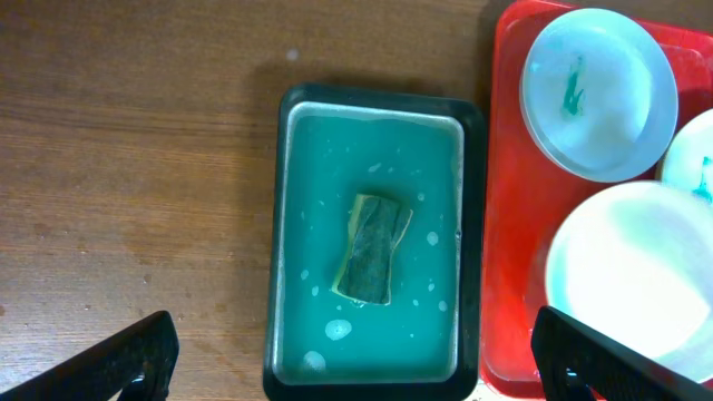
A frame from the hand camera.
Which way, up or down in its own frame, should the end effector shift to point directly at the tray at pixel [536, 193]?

Down.

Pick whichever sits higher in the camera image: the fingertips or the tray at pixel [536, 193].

The tray at pixel [536, 193].

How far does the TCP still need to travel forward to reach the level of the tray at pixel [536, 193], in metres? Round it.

Roughly 0.27 m.

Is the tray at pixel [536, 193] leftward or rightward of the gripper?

Right.

